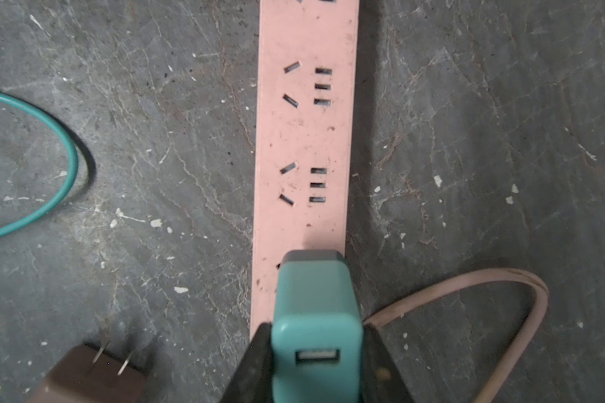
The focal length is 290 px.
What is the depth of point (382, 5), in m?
0.161
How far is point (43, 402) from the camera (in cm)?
13.5
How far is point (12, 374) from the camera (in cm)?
15.0
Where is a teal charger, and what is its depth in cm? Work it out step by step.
Pixel: (317, 324)
Endpoints: (271, 340), (361, 340)
Apparent size = 361 - 271 = 90 px
Actual size: about 2.3 cm
Distance = focal length * actual size / apparent size = 290 * 2.3 / 90 = 7.4 cm
